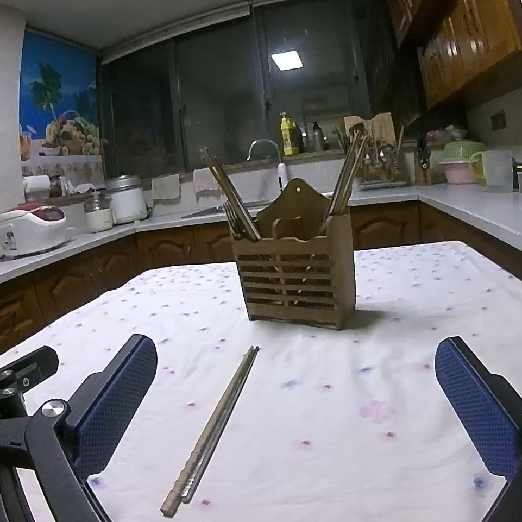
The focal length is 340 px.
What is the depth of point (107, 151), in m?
2.28
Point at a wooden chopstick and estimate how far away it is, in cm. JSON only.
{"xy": [170, 505], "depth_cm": 15.5}
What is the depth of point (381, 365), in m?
0.30
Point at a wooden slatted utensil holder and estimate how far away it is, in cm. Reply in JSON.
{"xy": [297, 280], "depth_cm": 41.0}
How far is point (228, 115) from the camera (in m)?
2.16
